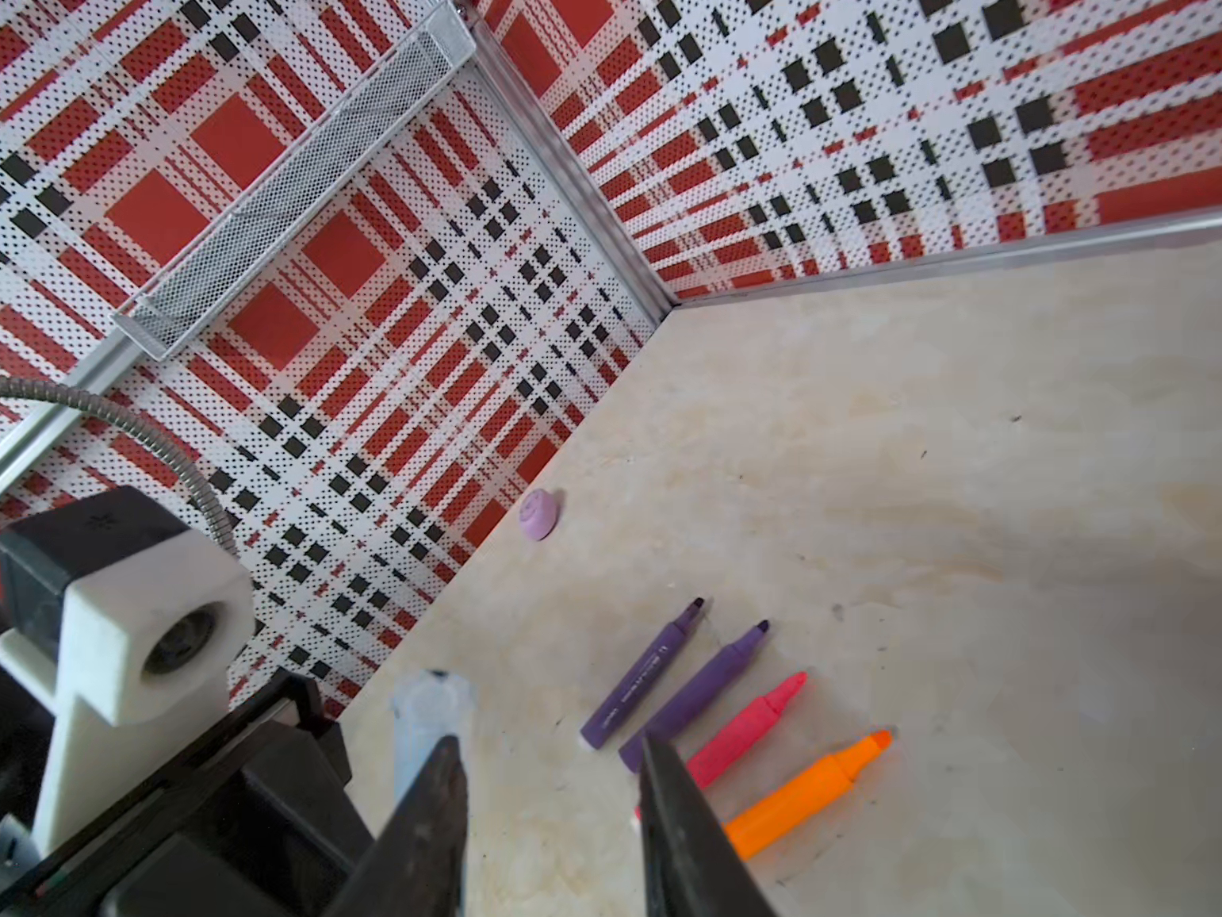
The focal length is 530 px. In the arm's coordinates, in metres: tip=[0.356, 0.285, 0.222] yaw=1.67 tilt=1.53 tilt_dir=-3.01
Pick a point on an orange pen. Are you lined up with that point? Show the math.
Orange pen: pixel (802, 798)
Spot straight below the gripper: below the image
Offset right in the image ≈ -0.005 m
Offset up in the image ≈ 0.090 m
Image right, in the arm's axes = (cos(yaw), sin(yaw)) = (cos(1.67), sin(1.67)) = (-0.099, 0.995)
Image up, in the arm's axes = (-sin(yaw), cos(yaw)) = (-0.995, -0.099)
Move = offset right * image right + offset up * image up = -0.005 * (-0.099, 0.995) + 0.090 * (-0.995, -0.099) = (-0.089, -0.014) m
Target = tip + move = (0.356, 0.285) + (-0.089, -0.014) = (0.267, 0.271) m
Distance to move = sqrt((-0.089)^2 + (-0.014)^2) = 0.090 m
Lined up (within 0.02 m)? 0.090 >= 0.02, so no
